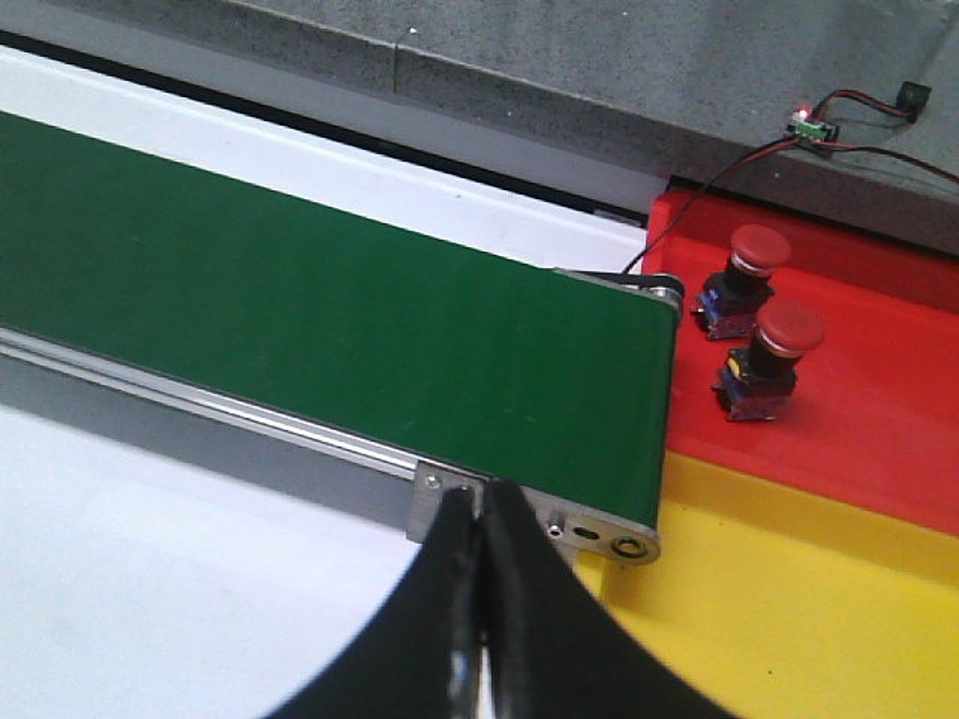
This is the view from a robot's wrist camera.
Left or right of the claw is the green conveyor belt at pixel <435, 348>?
Options: left | right

left

Does the end effector have to travel left to line up with the red button at pixel <790, 325>?
Options: No | Yes

No

